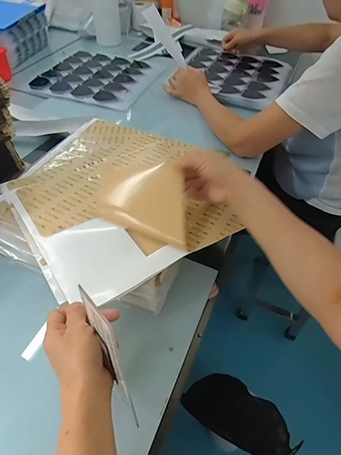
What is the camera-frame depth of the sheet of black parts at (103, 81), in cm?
97.9
